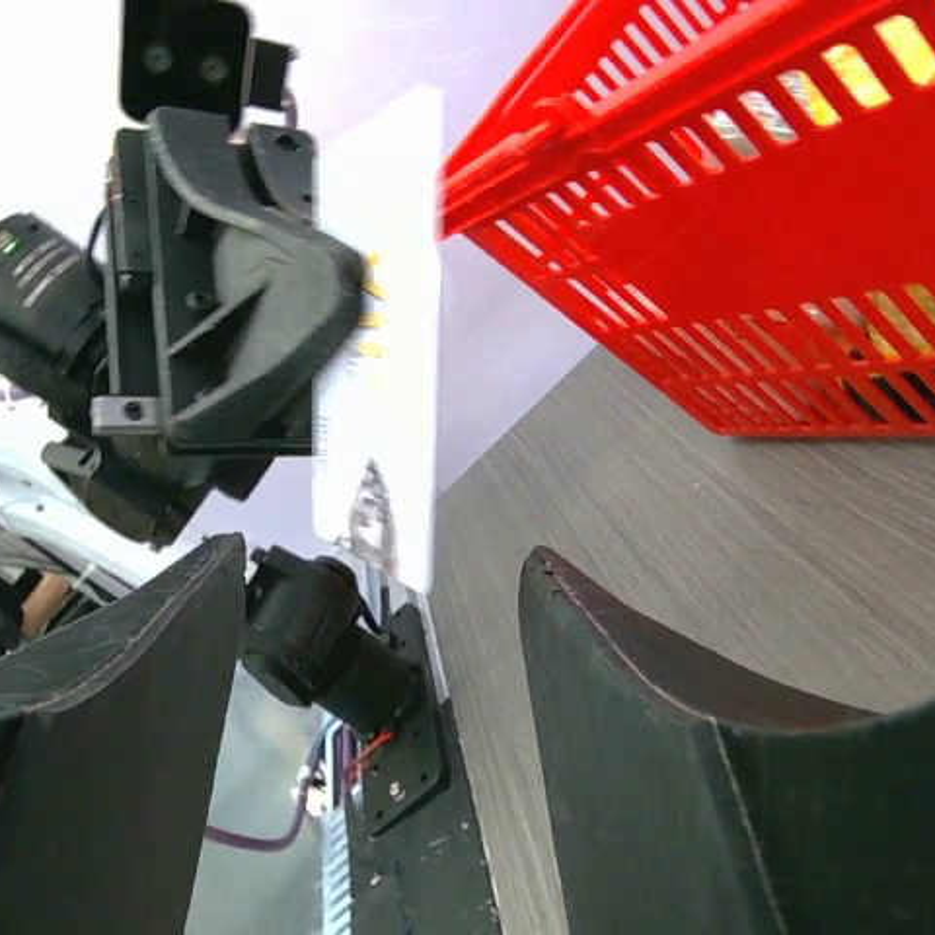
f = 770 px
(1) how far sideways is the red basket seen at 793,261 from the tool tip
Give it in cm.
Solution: 15.8 to the right
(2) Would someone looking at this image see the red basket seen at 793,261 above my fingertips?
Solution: Yep
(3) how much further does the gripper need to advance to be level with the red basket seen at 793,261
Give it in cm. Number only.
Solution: 16.8
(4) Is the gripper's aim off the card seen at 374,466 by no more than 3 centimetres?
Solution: Yep
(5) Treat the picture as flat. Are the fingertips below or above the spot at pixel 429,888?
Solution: Above
